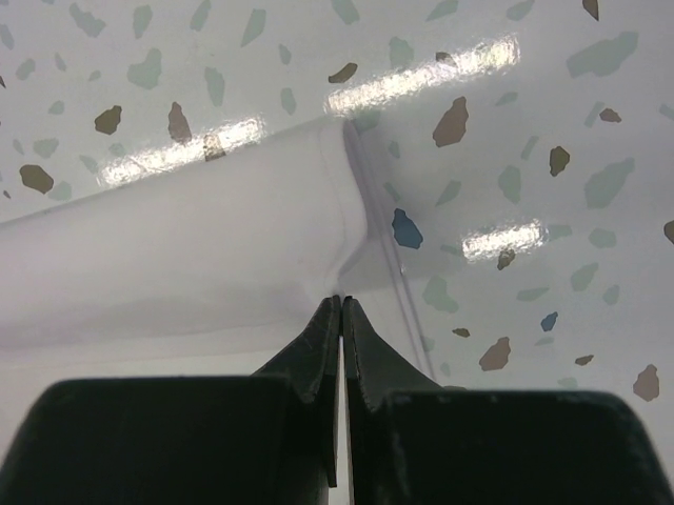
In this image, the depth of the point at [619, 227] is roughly 18 cm.
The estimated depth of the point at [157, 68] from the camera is 20 cm.
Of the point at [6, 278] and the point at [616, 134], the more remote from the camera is the point at [6, 278].
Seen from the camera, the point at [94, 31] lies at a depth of 20 cm.
